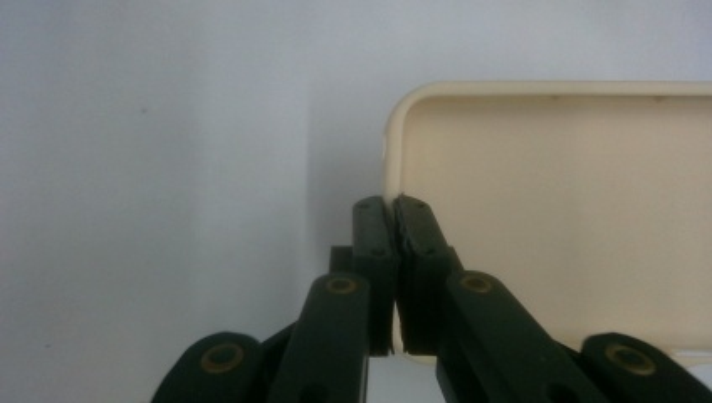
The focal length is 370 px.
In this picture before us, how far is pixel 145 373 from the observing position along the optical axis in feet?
0.395

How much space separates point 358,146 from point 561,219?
80 mm

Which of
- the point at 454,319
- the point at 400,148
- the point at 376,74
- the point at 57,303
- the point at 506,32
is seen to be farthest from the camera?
the point at 506,32

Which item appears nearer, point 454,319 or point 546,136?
point 454,319

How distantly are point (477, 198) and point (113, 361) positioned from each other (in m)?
0.125

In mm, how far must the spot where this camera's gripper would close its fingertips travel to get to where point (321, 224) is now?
37

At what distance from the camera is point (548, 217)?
0.096 meters

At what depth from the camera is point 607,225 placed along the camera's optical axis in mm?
96

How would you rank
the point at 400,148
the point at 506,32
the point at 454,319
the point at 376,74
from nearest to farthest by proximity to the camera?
the point at 454,319 < the point at 400,148 < the point at 376,74 < the point at 506,32

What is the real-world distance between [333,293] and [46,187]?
11.1 centimetres

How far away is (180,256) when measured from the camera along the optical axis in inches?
4.99

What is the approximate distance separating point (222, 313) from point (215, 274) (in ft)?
0.046

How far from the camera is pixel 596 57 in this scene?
192 millimetres

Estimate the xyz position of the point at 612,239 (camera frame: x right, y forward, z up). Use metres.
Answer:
(0.069, 0.096, -0.010)

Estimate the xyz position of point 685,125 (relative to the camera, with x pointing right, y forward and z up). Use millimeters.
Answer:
(84, 92, 20)

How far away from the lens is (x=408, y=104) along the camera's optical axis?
0.273 ft

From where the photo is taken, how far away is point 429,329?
0.076 m

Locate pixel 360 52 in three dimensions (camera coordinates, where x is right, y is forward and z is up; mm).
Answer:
(2, 153, 63)

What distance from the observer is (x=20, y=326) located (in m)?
0.112

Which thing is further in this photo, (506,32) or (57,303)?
(506,32)

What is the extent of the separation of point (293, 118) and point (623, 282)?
11.9 centimetres

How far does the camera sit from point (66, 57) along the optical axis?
0.121 metres

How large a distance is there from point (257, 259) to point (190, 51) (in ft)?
0.264

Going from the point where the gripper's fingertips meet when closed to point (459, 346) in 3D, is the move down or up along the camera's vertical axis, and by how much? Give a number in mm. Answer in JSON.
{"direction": "down", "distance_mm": 18}

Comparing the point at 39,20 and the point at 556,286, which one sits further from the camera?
the point at 39,20

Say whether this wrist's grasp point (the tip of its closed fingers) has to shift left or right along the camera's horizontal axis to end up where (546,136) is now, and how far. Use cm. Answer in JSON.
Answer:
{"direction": "right", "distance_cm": 4.0}

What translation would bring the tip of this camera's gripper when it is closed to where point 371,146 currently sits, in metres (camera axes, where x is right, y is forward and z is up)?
(-0.002, 0.038, 0.031)
